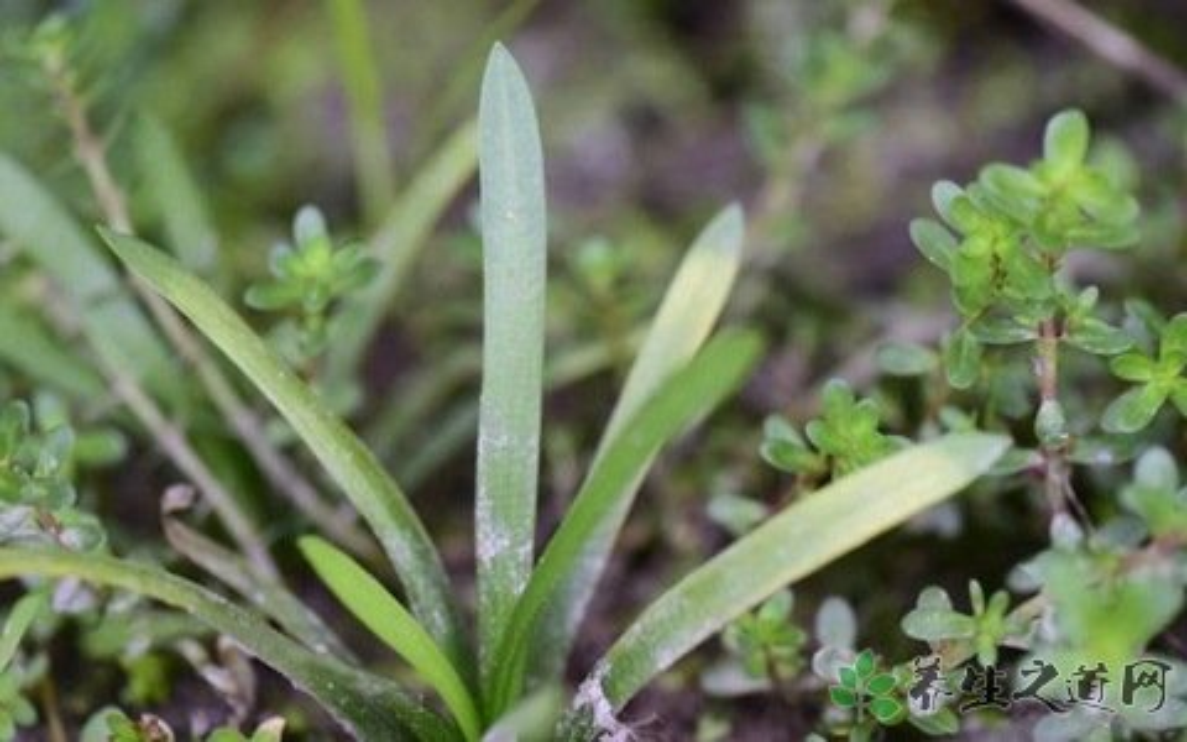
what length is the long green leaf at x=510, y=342 Around 62 millimeters long.
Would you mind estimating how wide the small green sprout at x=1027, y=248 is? 24 millimeters wide.
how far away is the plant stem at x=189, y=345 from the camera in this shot 279 millimeters.
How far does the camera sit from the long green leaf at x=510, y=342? The depth is 242 millimeters.
